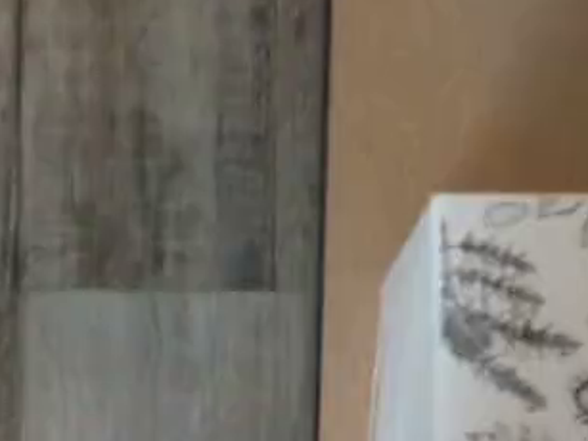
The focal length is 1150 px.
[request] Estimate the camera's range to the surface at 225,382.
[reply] 15.4 in
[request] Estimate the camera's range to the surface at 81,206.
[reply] 15.7 in
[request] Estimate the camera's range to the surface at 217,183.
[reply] 15.7 in
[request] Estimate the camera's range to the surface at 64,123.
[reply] 15.8 in
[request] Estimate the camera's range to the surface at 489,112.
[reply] 12.8 in
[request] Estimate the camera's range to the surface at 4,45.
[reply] 16.0 in
